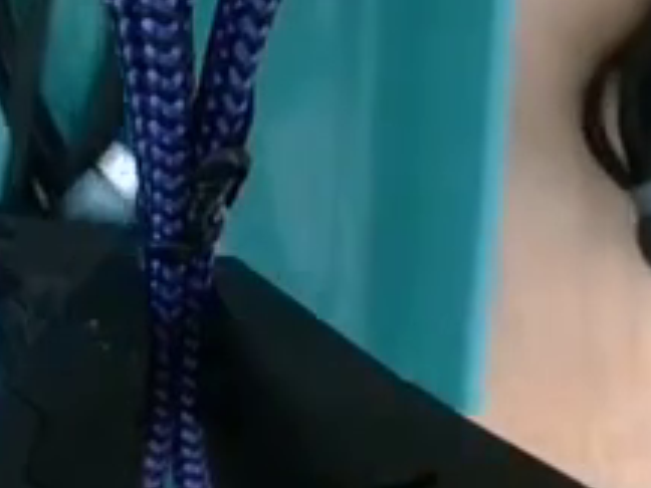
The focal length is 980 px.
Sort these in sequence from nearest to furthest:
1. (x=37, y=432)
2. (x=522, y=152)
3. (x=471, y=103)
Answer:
(x=37, y=432)
(x=471, y=103)
(x=522, y=152)

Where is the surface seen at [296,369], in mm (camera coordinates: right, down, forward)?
(-3, 10, 80)

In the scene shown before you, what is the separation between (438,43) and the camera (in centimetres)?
19.4

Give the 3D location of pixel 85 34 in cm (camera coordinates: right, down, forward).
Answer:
(-5.2, -4.6, 20.6)

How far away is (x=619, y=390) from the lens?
25.8cm

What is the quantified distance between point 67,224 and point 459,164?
0.251 ft

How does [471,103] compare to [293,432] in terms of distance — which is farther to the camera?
[471,103]

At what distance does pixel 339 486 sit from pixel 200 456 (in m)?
0.044

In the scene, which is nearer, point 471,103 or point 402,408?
point 402,408

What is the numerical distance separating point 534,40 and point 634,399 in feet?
0.297

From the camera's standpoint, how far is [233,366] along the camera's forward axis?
0.088 meters

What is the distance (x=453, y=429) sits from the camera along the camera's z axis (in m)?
0.072

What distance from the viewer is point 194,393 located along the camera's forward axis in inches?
3.93

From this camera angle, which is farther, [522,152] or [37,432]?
[522,152]

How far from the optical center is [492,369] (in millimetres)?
254

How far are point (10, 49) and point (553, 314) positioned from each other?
0.461 feet

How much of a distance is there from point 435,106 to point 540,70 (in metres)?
0.043

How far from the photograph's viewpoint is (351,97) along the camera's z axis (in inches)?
8.90

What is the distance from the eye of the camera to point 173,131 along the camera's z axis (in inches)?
3.72

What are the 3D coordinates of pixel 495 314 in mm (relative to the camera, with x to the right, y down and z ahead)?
(38, 16, 249)

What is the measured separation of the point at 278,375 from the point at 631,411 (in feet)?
0.649

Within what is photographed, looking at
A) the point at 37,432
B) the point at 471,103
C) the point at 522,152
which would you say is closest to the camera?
the point at 37,432

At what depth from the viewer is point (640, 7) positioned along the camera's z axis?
0.745ft
